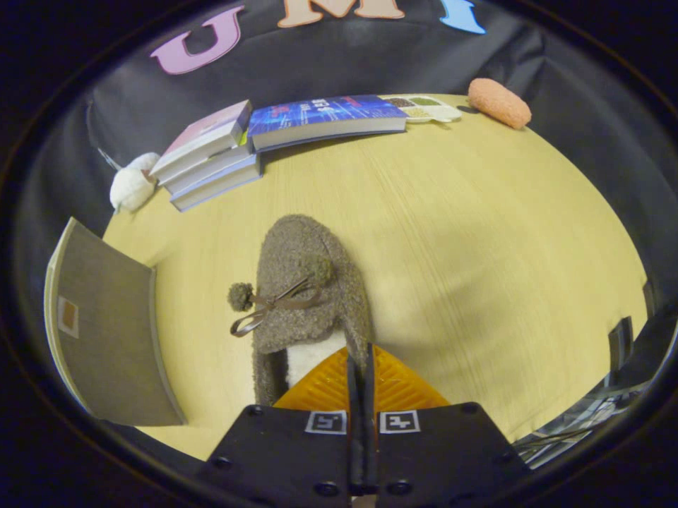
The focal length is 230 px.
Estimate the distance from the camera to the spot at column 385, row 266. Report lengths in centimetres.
21.4 cm.
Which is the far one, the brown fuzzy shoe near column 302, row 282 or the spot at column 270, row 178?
The spot at column 270, row 178.
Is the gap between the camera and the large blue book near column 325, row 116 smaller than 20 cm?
No.
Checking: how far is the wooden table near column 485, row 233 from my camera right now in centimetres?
21.3 cm.
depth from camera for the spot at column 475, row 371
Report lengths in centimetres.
14.6 cm.
